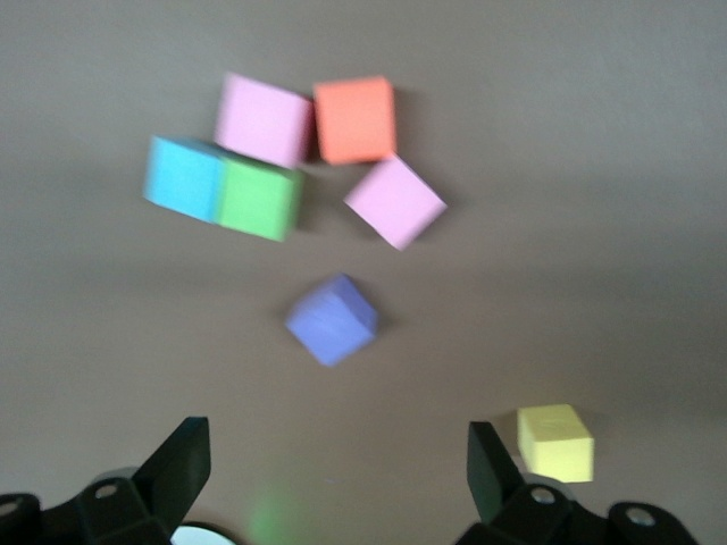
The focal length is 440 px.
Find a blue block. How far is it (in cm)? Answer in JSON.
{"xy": [332, 320], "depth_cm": 43.2}
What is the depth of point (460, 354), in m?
0.503
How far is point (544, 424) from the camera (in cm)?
49.2
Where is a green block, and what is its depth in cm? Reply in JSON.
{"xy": [261, 192], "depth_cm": 39.4}
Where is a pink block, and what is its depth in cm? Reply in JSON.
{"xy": [392, 198], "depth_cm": 39.0}
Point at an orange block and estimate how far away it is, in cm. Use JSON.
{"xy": [354, 108], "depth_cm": 36.6}
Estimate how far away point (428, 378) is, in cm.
51.6
